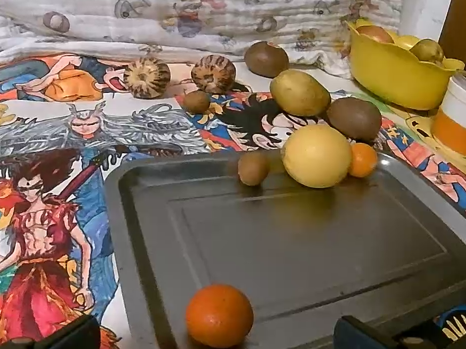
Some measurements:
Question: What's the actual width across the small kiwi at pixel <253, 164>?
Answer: 2.6 cm

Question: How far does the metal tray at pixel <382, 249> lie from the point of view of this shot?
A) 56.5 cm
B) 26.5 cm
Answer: B) 26.5 cm

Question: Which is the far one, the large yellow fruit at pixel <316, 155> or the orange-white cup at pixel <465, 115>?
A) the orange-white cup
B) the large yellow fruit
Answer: A) the orange-white cup

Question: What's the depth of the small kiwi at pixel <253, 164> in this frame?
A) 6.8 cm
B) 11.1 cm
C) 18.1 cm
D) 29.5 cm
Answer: D) 29.5 cm

